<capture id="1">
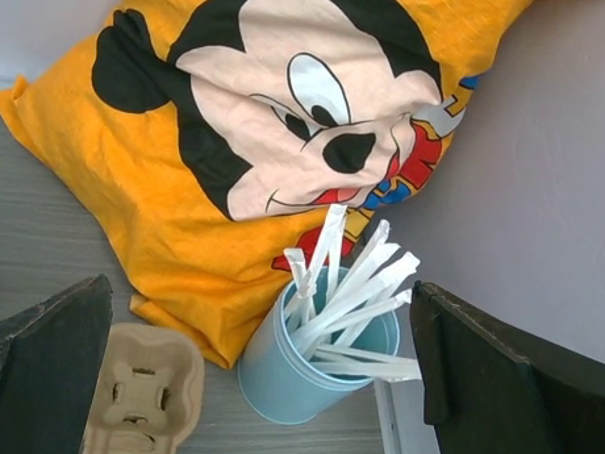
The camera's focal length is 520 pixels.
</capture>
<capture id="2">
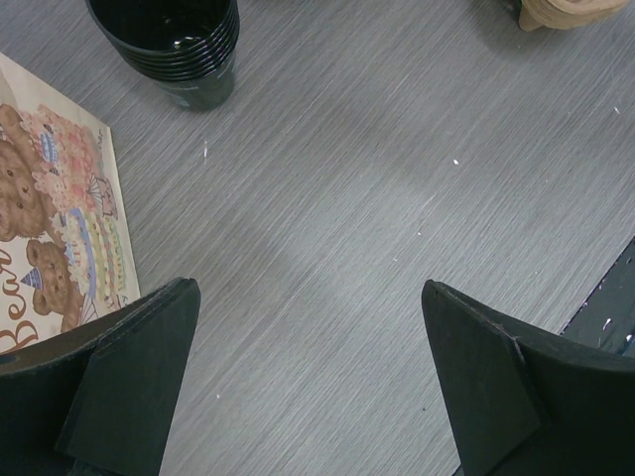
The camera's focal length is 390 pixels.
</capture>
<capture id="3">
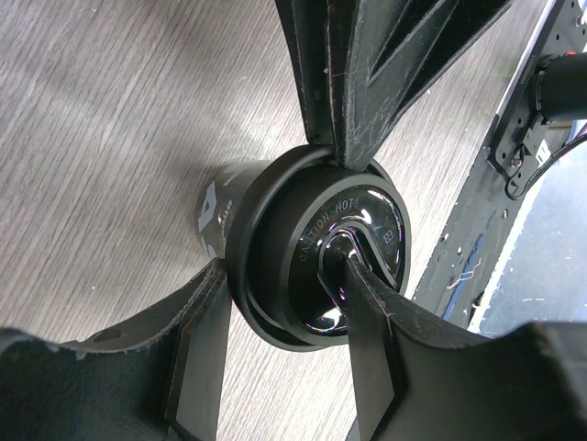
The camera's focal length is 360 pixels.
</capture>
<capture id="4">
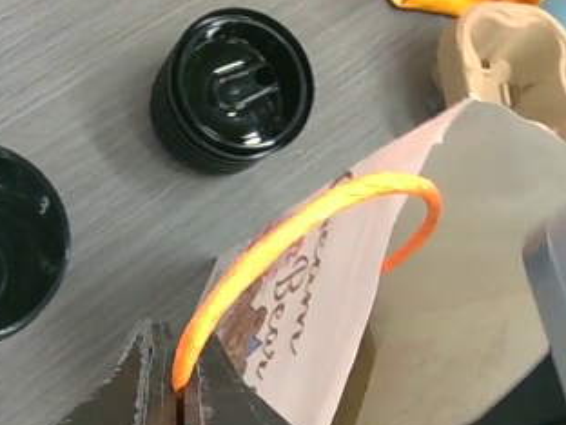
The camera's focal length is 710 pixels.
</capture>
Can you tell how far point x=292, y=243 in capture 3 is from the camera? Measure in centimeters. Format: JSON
{"estimate_cm": 11.7}
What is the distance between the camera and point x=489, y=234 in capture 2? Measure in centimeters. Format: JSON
{"estimate_cm": 38.1}
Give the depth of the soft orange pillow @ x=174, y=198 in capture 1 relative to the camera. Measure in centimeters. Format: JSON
{"estimate_cm": 47.7}
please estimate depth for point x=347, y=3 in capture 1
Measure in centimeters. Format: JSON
{"estimate_cm": 39.3}
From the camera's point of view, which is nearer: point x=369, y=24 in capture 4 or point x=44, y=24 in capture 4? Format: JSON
{"estimate": "point x=44, y=24 in capture 4"}
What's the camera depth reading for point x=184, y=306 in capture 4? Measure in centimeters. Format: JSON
{"estimate_cm": 45.2}
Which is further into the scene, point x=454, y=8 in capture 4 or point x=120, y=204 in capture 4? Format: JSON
{"estimate": "point x=454, y=8 in capture 4"}
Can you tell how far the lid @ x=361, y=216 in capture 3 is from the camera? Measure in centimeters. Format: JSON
{"estimate_cm": 13.7}
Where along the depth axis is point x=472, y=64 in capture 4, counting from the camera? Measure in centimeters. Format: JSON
{"estimate_cm": 51.6}
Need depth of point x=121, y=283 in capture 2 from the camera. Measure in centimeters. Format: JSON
{"estimate_cm": 31.2}
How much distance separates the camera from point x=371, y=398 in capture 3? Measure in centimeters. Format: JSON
{"estimate_cm": 9.2}
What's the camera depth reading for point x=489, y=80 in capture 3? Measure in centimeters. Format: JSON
{"estimate_cm": 33.5}
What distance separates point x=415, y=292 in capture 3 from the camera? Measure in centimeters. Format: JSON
{"estimate_cm": 33.7}
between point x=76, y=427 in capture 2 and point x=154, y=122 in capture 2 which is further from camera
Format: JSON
{"estimate": "point x=154, y=122 in capture 2"}
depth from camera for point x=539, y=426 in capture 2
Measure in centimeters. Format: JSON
{"estimate_cm": 7.4}
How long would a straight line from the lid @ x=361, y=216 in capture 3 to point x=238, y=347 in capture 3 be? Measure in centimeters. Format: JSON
{"estimate_cm": 15.3}
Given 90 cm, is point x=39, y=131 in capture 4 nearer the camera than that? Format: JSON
{"estimate": true}
